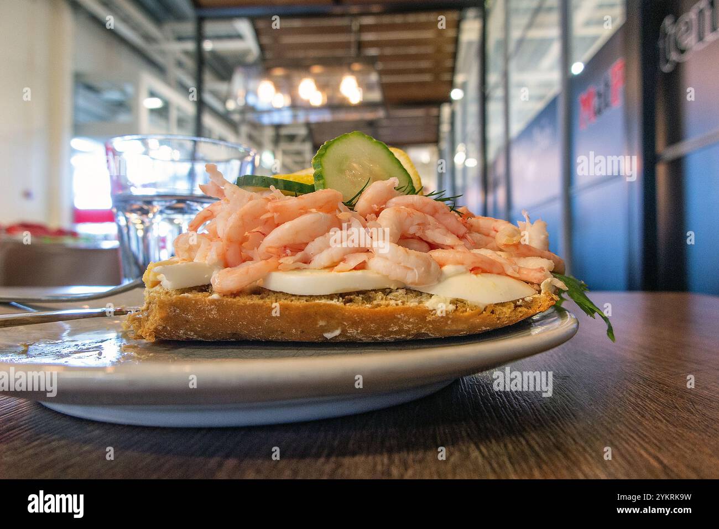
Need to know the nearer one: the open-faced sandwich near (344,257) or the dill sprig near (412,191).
The open-faced sandwich
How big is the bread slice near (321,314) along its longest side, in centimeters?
Approx. 14.5 cm
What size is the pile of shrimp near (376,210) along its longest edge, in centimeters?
Approx. 14.1 cm
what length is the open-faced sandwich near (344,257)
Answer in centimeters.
Approx. 14.8 cm
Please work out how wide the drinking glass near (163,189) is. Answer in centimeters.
Approx. 9.3 cm
